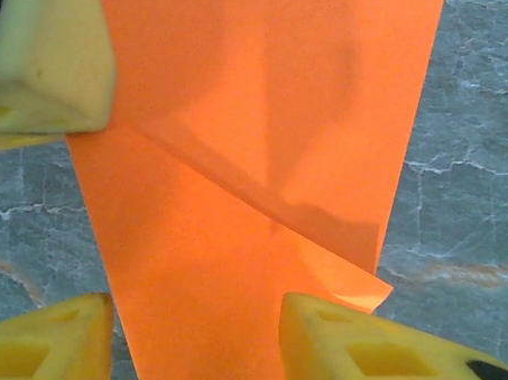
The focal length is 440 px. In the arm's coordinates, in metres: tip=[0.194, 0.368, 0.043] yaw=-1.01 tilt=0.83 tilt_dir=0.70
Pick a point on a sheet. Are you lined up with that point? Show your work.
Sheet: pixel (270, 98)
Spot straight below the gripper: (206, 315)
Gap right in the picture ≈ 0.019 m
Gap up in the picture ≈ 0.060 m
Picture right, in the arm's axes = (cos(yaw), sin(yaw)) = (cos(-1.01), sin(-1.01)) = (0.532, -0.847)
Picture up, in the arm's axes = (-sin(yaw), cos(yaw)) = (0.847, 0.532)
Move = gap right × picture right + gap up × picture up = 0.019 × (0.532, -0.847) + 0.060 × (0.847, 0.532) = (0.061, 0.016) m
New position = tip + move = (0.194, 0.368) + (0.061, 0.016) = (0.255, 0.384) m
Distance to move = √(0.061² + 0.016²) = 0.063 m
Lined up (within 0.02 m)? 0.063 ≥ 0.02, so no
